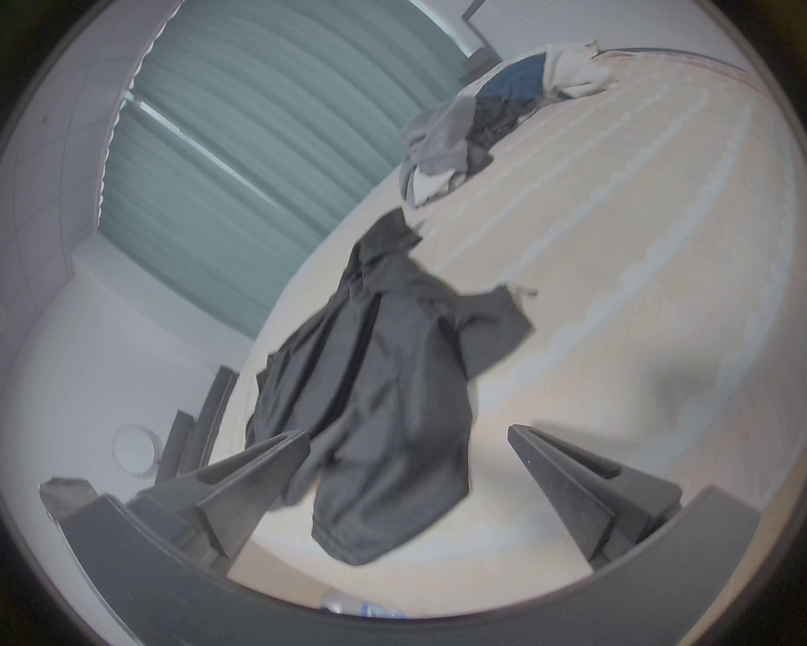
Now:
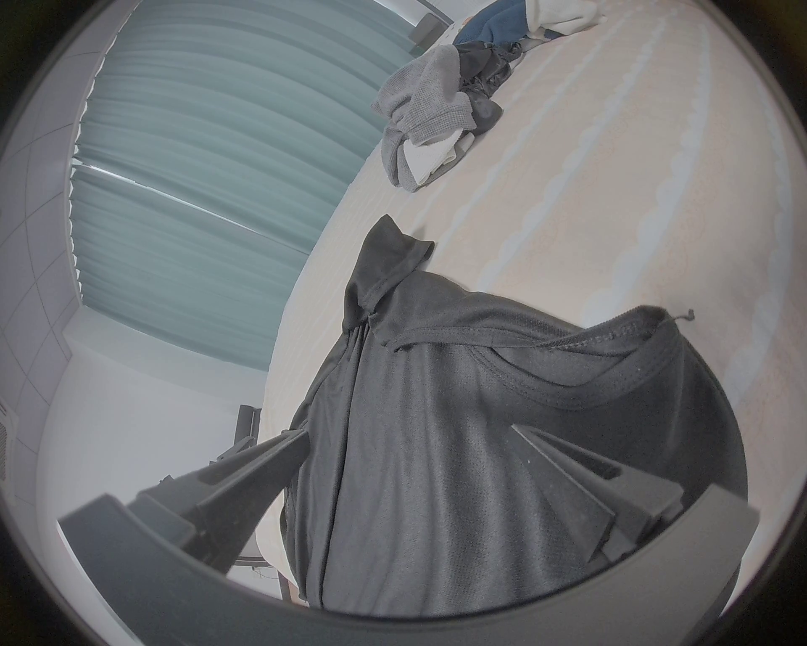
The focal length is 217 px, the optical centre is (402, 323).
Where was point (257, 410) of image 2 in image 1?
[235, 375]
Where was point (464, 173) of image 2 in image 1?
[448, 202]
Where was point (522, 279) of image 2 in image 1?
[449, 275]
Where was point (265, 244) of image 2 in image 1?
[284, 221]
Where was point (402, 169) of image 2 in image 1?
[409, 189]
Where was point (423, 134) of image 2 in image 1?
[427, 168]
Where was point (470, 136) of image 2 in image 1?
[463, 176]
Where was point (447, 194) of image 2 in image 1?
[432, 215]
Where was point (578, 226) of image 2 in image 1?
[490, 248]
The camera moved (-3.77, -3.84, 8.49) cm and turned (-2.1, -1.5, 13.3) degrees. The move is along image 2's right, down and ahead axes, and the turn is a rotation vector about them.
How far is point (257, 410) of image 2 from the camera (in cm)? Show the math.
Match in image 1: (235, 375)
Lens distortion: too large to triangulate
Estimated depth: about 200.0 cm
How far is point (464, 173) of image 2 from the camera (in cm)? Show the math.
Match in image 1: (448, 202)
Lens distortion: too large to triangulate
Estimated depth: about 21.4 cm
